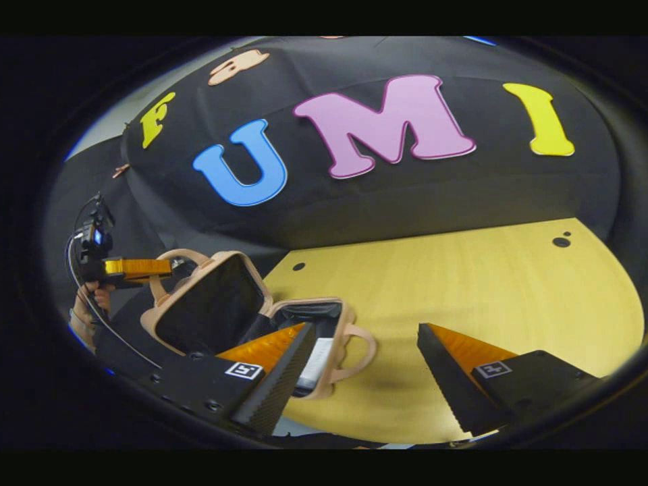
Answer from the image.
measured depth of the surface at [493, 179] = 36.0 centimeters
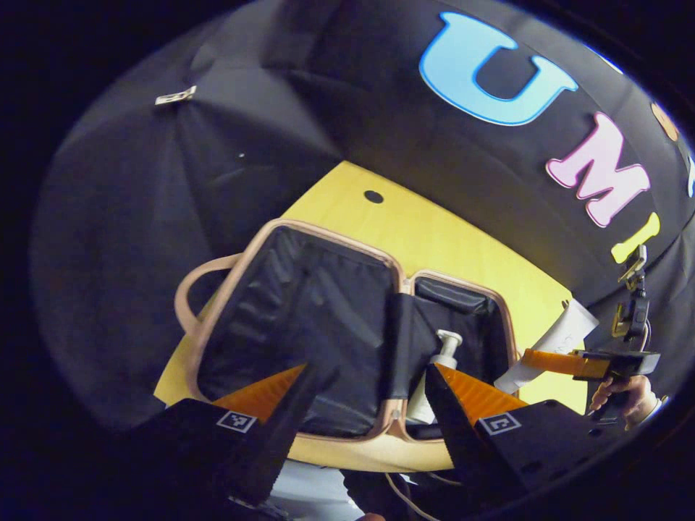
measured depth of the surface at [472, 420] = 6.6 centimeters
